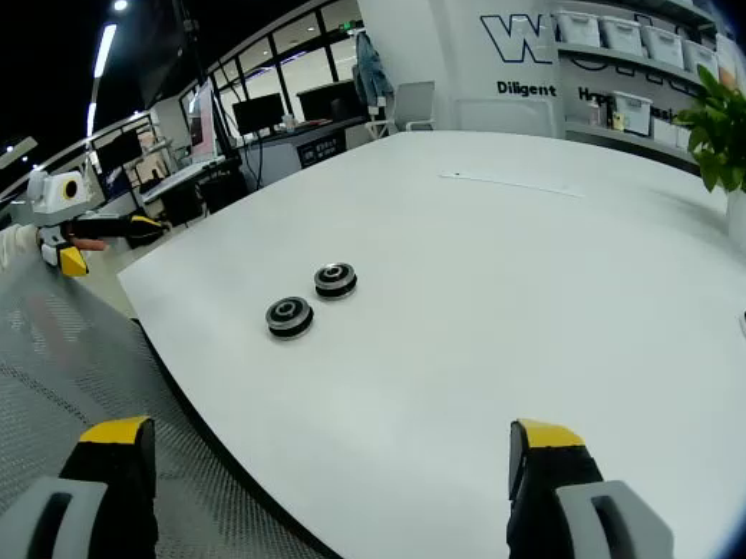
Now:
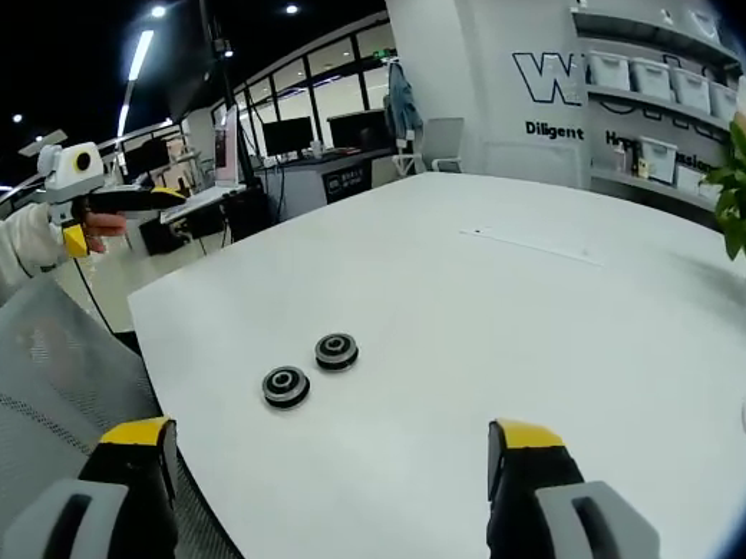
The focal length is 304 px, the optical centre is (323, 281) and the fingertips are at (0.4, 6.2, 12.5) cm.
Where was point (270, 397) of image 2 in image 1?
[274, 327]
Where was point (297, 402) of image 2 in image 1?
[302, 329]
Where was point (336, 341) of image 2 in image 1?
[334, 269]
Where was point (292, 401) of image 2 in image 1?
[297, 329]
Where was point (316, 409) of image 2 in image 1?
[321, 335]
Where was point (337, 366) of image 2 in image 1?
[337, 292]
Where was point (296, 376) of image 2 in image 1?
[299, 304]
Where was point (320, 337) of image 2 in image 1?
[318, 268]
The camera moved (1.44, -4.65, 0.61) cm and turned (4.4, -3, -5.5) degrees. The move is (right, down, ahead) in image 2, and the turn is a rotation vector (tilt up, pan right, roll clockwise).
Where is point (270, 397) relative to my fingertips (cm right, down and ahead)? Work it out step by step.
In image 1: (274, 327)
Lens distortion: too large to triangulate
Estimated depth ≈ 25.3 cm
Right of the camera ≈ -4.7 cm
Down from the camera ≈ 10.3 cm
Offset = (right, down, depth) - fingertips = (-4.7, 10.3, 25.3) - (0.4, 6.2, 12.5) = (-5.1, 4.1, 12.8) cm
Would the fingertips close on that exact spot? no
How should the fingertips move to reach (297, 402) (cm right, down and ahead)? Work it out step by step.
In image 1: (302, 329)
Lens distortion: too large to triangulate
Estimated depth ≈ 25.7 cm
Right of the camera ≈ -2.3 cm
Down from the camera ≈ 10.8 cm
Offset = (right, down, depth) - fingertips = (-2.3, 10.8, 25.7) - (0.4, 6.2, 12.5) = (-2.7, 4.6, 13.2) cm
Would the fingertips close on that exact spot? no
